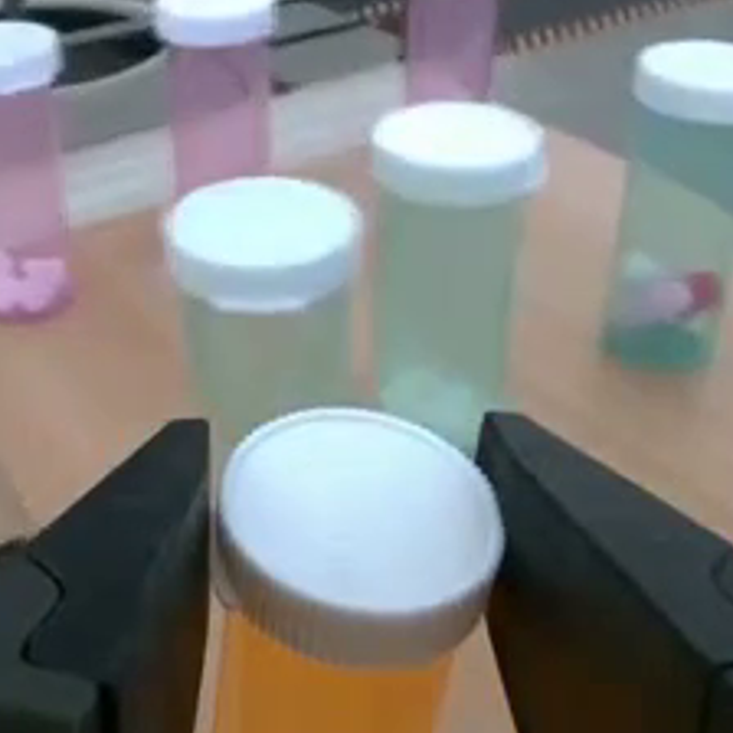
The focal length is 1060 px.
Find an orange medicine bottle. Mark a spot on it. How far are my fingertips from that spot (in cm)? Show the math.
Where the fingertips would meet: at (338, 463), depth ≈ 10.9 cm
Orange medicine bottle: at (358, 508), depth ≈ 9.3 cm
Forward = object depth - fingertip depth = 9.3 - 10.9 = -1.6 cm
Right of the fingertips ≈ 0.0 cm
Down from the fingertips ≈ 0.1 cm
Distance = √(forward² + right² + down²) = √((-1.6)² + 0.0² + 0.1²) = 1.6 cm
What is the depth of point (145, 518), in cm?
8.0
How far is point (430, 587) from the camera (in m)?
0.086
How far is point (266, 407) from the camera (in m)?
0.152
